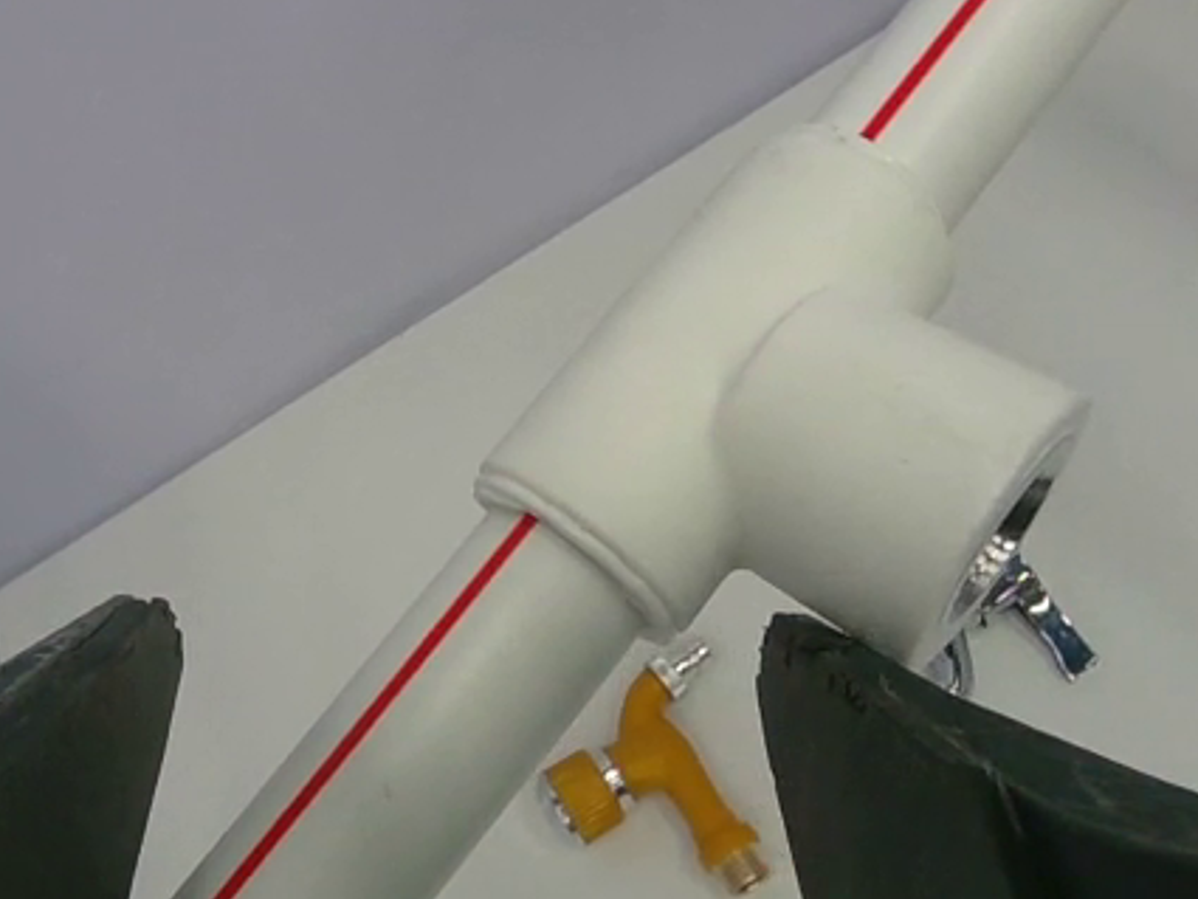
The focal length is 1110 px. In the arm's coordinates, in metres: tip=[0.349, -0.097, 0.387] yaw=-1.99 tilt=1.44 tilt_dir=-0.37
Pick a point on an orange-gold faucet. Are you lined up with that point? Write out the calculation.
Orange-gold faucet: at (649, 759)
Spot straight below the gripper: (468, 634)
Error right in the image ~ -0.051 m (measured parallel to the ground, though from here the point appears right of the landing spot)
Error up in the image ~ 0.097 m (measured parallel to the ground, though from here the point appears below the landing spot)
Image right, in the arm's axes = (cos(yaw), sin(yaw)) = (cos(-1.99), sin(-1.99)) = (-0.407, -0.913)
Image up, in the arm's axes = (-sin(yaw), cos(yaw)) = (0.913, -0.407)
Move = error right * image right + error up * image up = -0.051 * (-0.407, -0.913) + 0.097 * (0.913, -0.407) = (0.109, 0.007) m
New position = tip + move = (0.349, -0.097) + (0.109, 0.007) = (0.458, -0.090) m
Distance to move = sqrt(0.109**2 + 0.007**2) = 0.109 m
Lined up (within 0.02 m)? 0.109 >= 0.02, so no
